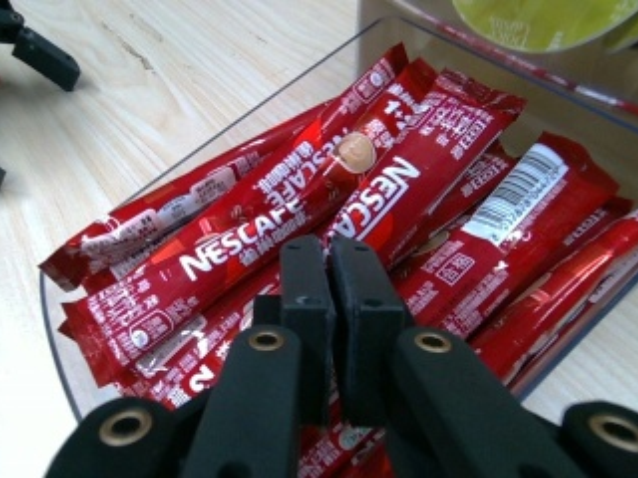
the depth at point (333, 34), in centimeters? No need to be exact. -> 32 centimeters
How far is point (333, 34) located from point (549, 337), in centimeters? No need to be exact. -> 28 centimeters
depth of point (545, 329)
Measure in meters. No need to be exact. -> 0.11 meters
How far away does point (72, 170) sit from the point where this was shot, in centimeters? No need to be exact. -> 24 centimeters
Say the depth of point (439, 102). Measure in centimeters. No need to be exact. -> 13 centimeters
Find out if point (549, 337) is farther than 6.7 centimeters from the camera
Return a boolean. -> true
